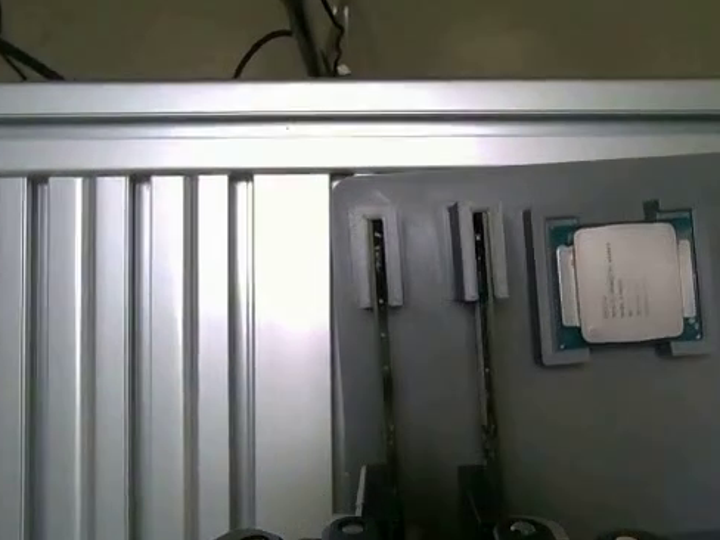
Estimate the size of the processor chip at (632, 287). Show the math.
Physical size ≈ 4.2 cm
Endpoints: (628, 223), (636, 341)
Apparent size = sqrt((636 - 628)^2 + (341 - 223)^2) = 118 px
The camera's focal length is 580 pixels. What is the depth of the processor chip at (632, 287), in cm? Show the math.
Depth = focal length * physical size / apparent size = 580 * 4.2 / 118 = 20.6 cm
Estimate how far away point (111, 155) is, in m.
0.228
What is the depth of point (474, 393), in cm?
21.9
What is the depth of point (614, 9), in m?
1.103
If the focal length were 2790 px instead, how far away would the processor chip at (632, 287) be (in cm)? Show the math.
Depth = focal length * physical size / apparent size = 2790 * 4.2 / 118 = 99.3 cm
